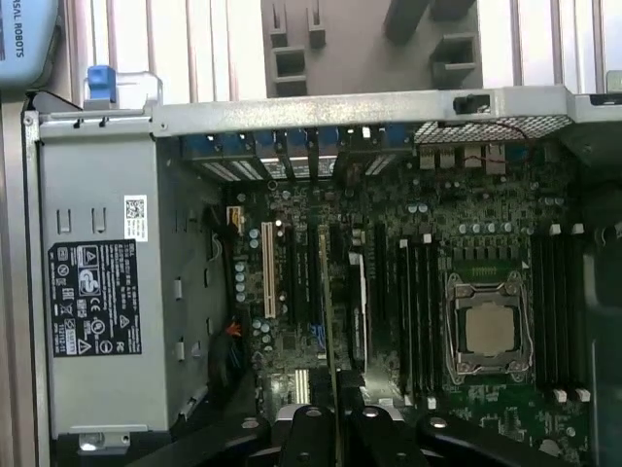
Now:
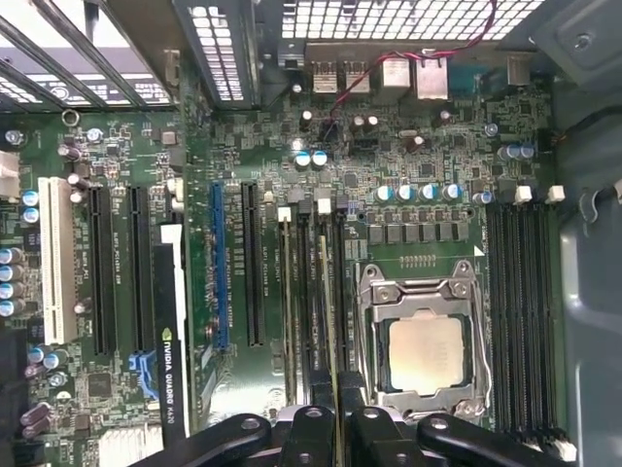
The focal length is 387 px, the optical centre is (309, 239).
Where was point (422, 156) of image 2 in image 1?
[487, 203]
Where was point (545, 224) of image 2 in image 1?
[572, 247]
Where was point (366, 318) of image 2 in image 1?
[451, 306]
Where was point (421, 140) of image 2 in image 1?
[487, 196]
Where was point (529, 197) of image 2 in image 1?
[559, 231]
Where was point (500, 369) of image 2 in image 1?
[539, 341]
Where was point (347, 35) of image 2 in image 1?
[444, 141]
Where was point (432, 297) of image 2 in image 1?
[494, 294]
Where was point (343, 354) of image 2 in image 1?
[436, 329]
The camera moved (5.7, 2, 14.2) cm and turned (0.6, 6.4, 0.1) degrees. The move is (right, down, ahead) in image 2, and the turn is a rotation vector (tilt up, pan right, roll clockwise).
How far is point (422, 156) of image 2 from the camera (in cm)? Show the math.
Same point in image 1: (487, 203)
Lens distortion: small
Without the rotation = (487, 203) rotated by (-0.6, -6.4, -0.1) degrees = (437, 208)
Parallax in y = 208 - 156 = 52 px
Pixels from centre = 208 - 239 = -31 px
Depth = (focal length · move down - pixels from centre · move ahead) / parallax = (387 · 2 - (-31) · 14.2) / 52 = (774 - (-440.2)) / 52 = 1214.2 / 52 = 23.4 cm
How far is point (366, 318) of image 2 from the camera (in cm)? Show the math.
Same point in image 1: (451, 306)
Lens distortion: small
Without the rotation = (451, 306) rotated by (-0.6, -6.4, -0.1) degrees = (404, 308)
Parallax in x = 404 - 366 = 38 px
Pixels from centre = 404 - 309 = 95 px
Depth = (focal length · move right - pixels from centre · move ahead) / parallax = (387 · 5.7 - 95 · 14.2) / 38 = (2205.9 - 1349) / 38 = 856.9 / 38 = 22.6 cm
